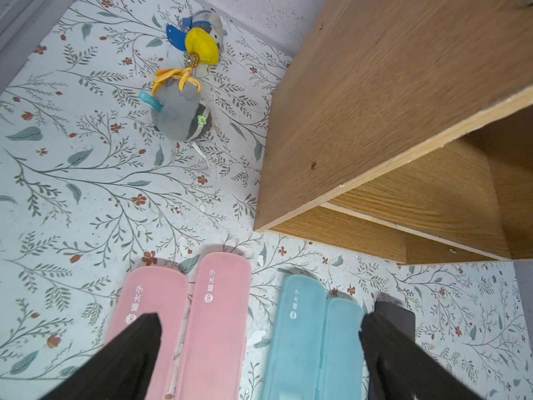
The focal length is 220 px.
Is the frosted pink pencil case at column 212, row 357 still farther away than 2 in along the line the tool tip is pointing? Return a boolean.
Answer:
true
Is the teal case at column 296, row 339 still farther away than 2.3 in along the line the tool tip is pointing? Return a boolean.
Answer:
true
Identify whether the teal case at column 296, row 339 is left or right of the gripper in the image.
Answer:
right
Compute the up-down displacement of the frosted pink pencil case at column 212, row 357 from the gripper's pointing axis in the end effector's frame. Use inches. Just the number. Positive means up.
Answer:
-8.2
Which way is the frosted pink pencil case at column 212, row 357 from the gripper, left or right?
Answer:
left
In the gripper's own coordinates, how far up or down is the teal case at column 296, row 339 from its approach axis, in inches? Just the number. Count up as positive.
Answer:
-9.0
